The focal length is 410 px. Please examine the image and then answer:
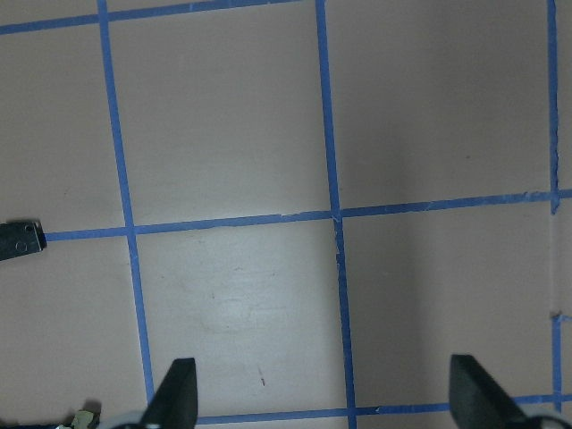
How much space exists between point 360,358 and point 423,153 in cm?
24.8

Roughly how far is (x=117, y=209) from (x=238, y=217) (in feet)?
0.461

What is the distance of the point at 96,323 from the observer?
49.6cm

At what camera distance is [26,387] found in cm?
50.9

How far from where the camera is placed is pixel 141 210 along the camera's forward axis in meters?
0.479

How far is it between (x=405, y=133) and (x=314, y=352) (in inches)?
10.76

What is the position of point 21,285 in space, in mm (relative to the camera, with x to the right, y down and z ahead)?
(-320, 83, 494)

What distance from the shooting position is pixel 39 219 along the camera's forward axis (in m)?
0.485

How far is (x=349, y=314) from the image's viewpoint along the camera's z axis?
1.586 feet

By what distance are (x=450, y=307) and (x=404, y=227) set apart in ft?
0.357

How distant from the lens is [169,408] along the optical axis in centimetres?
11.3

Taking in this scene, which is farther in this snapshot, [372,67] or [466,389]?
[372,67]

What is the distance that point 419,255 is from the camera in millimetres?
473

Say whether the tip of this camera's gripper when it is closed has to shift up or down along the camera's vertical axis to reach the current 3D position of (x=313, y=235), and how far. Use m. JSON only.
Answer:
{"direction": "up", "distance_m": 0.035}

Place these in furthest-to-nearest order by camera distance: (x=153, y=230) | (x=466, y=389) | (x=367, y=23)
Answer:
(x=153, y=230), (x=367, y=23), (x=466, y=389)

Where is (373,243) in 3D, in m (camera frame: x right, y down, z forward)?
(0.097, 0.031, 0.473)

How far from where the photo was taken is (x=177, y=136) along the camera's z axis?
468 mm

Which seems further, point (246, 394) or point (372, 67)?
point (246, 394)

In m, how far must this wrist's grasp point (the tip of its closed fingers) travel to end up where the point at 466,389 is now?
0.053

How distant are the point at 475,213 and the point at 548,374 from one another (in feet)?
0.692

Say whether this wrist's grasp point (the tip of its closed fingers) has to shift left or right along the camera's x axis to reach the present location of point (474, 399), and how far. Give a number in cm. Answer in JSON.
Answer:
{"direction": "right", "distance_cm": 4.4}

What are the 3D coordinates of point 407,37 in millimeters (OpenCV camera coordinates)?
(128, -193, 447)

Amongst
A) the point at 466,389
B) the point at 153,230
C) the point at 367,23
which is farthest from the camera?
the point at 153,230

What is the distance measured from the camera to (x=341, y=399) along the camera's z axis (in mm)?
495

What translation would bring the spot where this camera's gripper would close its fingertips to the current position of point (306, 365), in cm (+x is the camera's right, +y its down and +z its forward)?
(0.9, 11.9, 33.2)

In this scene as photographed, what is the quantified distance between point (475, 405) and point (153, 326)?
435mm
